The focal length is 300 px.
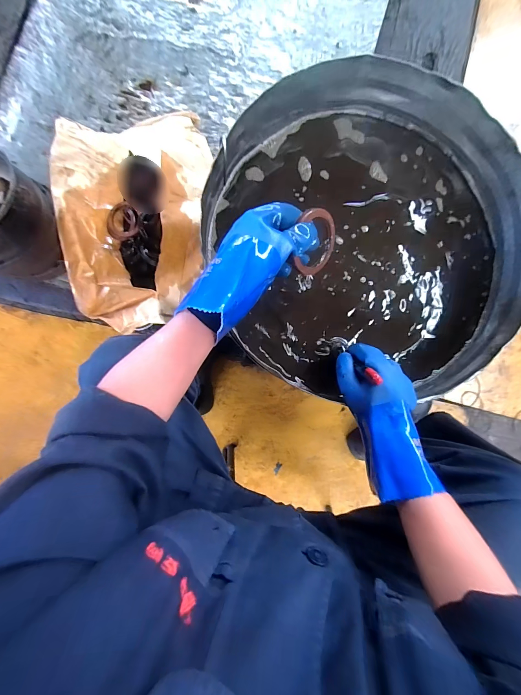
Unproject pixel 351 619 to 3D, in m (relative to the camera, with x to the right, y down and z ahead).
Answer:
(0.071, 0.210, 0.229)

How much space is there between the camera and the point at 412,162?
1.921 feet

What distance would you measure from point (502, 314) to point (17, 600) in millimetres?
692

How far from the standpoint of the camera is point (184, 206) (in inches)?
28.67

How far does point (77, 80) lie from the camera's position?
0.86 meters

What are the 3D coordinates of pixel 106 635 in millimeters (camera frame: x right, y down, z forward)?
(-88, 165, 170)

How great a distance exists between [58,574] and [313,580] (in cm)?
19.6

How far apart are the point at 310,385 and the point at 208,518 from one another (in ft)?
1.03

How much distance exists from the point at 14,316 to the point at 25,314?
0.03 metres

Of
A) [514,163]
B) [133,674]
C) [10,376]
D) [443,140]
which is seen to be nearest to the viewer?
[133,674]

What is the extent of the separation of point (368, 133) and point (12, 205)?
71.6 cm

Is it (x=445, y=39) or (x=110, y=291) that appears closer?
(x=110, y=291)

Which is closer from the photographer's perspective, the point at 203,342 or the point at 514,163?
the point at 203,342

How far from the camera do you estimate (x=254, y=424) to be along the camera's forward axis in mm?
850

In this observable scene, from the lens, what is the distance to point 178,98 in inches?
34.95

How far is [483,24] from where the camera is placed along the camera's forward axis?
0.96m

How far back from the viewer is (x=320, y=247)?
44.1 centimetres

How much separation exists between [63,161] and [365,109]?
687 millimetres

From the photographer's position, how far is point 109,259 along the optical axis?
75.5 cm

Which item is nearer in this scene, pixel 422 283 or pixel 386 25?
pixel 422 283

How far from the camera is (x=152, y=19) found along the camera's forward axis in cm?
88.7

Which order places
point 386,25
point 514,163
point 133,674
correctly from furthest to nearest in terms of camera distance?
point 386,25 → point 514,163 → point 133,674

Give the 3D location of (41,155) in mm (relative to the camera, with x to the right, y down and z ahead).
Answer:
(-609, -536, 825)
